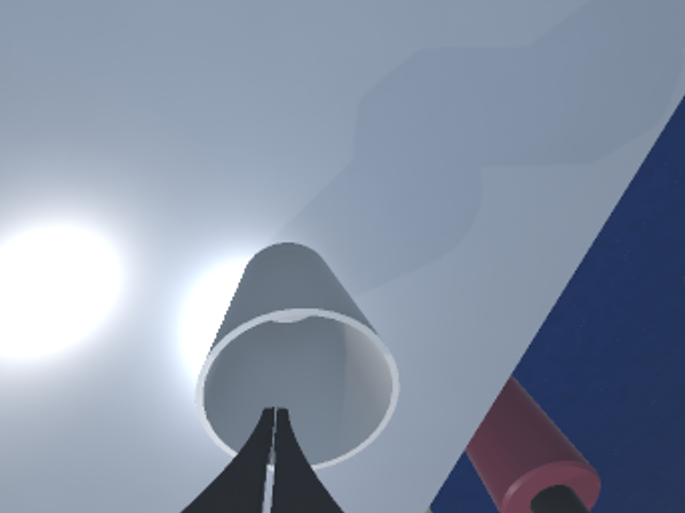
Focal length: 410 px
Tell me if the tool tip is pointed at the surface at (263, 79) with no more than 4.6 centimeters of miss.
=> no
How far to the side of the end effector does the surface at (529, 319) lie? (Unit: centimeters)
=> right 17.8 centimeters
You're looking through the wrist camera. How would you move to aim straight at the surface at (247, 249)? (Unit: centimeters)
=> left 2.7 centimeters / up 1.2 centimeters
For the cup at (297, 361), what's the left/right correction for the gripper? (Unit: centimeters)
=> right 0.6 centimeters
What forward advance puts the fingertips level with the cup at (297, 361)? (Unit: centimeters)
=> 8.1 centimeters
